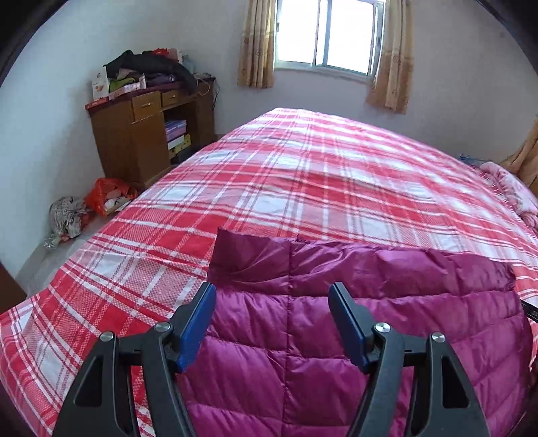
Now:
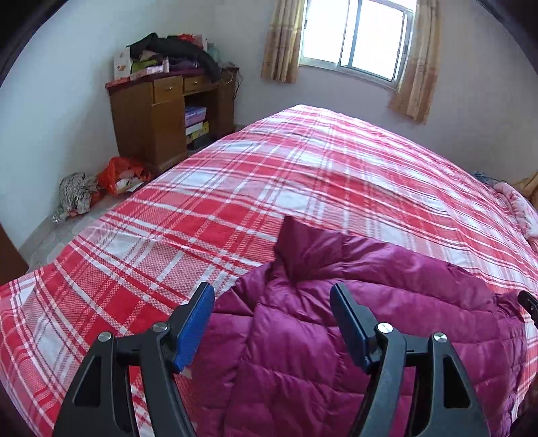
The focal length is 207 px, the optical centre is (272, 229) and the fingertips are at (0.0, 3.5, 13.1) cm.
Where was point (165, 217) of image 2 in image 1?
[148, 234]
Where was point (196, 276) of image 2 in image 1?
[179, 288]
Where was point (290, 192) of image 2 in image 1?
[268, 197]
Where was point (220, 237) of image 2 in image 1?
[200, 248]
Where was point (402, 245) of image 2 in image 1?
[386, 237]
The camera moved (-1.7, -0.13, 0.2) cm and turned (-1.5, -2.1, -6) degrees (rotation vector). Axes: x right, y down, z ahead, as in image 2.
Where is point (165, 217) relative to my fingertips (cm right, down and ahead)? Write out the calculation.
Match in image 1: (148, 234)
Lens distortion: too large to triangulate
Estimated depth ≈ 24.0 cm
Right of the camera ≈ -13.6 cm
Down from the camera ≈ -1.5 cm
Offset = (right, down, depth) − fingertips = (-13.6, -1.5, 24.0) − (0.0, 3.5, 13.1) = (-13.6, -5.0, 10.9) cm
Between the fingers? no
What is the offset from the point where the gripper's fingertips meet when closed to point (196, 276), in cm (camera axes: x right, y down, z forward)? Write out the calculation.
Match in image 1: (179, 288)
Lens distortion: too large to triangulate
Estimated depth ≈ 19.0 cm
Right of the camera ≈ -7.4 cm
Down from the camera ≈ 4.6 cm
Offset = (right, down, depth) − fingertips = (-7.4, 4.6, 19.0) − (0.0, 3.5, 13.1) = (-7.4, 1.1, 5.9) cm
Between the fingers? no
